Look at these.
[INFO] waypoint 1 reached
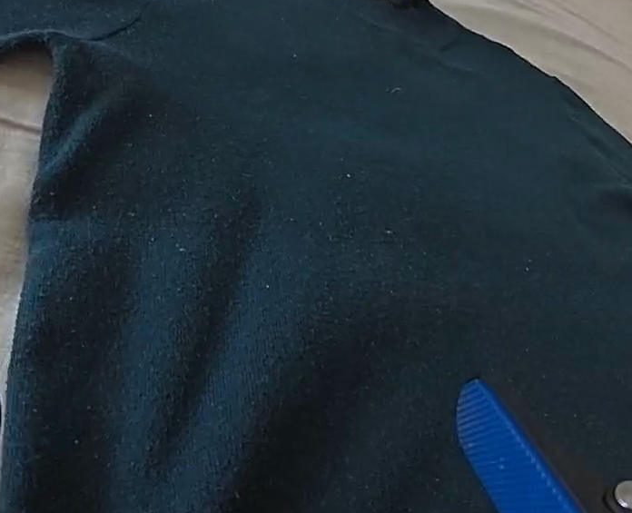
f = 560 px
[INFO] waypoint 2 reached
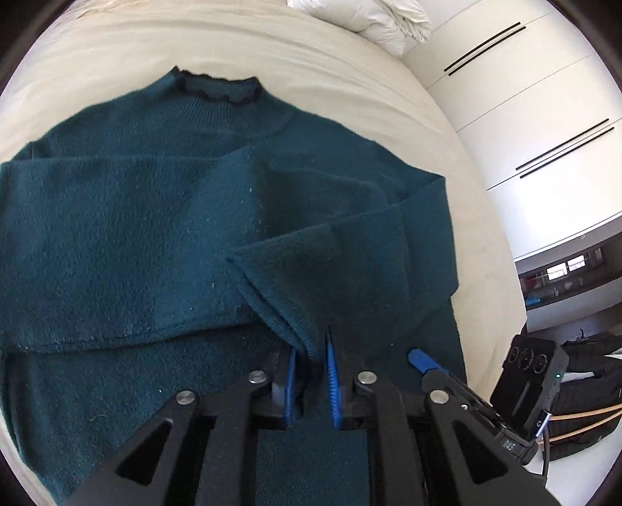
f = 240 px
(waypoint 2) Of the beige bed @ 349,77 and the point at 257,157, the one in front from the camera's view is the point at 257,157.
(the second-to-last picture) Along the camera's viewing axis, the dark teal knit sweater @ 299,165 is 0.275m out.
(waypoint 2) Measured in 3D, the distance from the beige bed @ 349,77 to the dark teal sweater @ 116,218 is 0.465m.
